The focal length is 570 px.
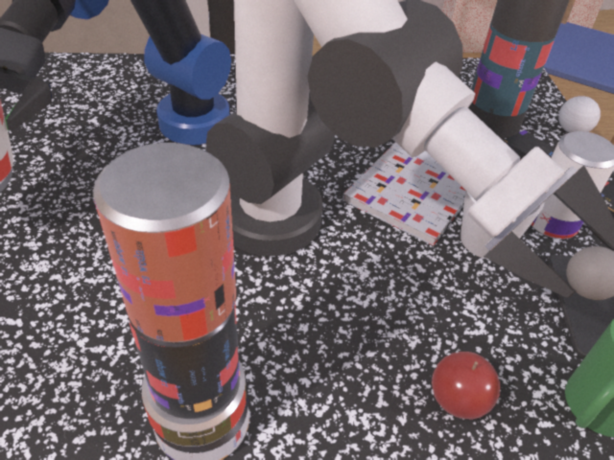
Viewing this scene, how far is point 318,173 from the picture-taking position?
777 mm

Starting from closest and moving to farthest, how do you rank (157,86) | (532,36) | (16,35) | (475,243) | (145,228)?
(145,228) < (16,35) < (475,243) < (532,36) < (157,86)

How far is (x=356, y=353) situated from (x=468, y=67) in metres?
0.64

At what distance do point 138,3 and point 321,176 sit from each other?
1.012ft

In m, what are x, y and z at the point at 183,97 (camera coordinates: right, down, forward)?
(-0.167, -0.180, 0.771)

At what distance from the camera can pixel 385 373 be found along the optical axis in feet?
1.86

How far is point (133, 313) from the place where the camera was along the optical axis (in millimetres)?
357

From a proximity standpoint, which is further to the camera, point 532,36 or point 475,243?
point 532,36

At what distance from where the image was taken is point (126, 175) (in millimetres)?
315

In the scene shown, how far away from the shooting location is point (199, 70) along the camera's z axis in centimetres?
72.7

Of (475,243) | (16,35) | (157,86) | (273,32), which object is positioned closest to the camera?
(273,32)

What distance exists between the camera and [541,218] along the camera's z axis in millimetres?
701

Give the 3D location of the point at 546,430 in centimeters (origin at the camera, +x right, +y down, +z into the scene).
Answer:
(22.4, 18.8, 53.2)

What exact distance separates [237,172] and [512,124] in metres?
0.46

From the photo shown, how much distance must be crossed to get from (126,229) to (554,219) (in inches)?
21.97

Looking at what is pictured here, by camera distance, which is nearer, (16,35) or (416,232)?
(16,35)

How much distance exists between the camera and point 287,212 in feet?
2.15

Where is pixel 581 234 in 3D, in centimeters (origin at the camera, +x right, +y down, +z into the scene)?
(34.8, 0.5, 72.0)

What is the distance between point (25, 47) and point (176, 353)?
38.9 cm

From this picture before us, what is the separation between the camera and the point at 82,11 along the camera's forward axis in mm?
678

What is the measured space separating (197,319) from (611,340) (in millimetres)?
354

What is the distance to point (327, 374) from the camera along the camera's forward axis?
562mm

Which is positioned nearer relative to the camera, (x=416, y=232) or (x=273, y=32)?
(x=273, y=32)
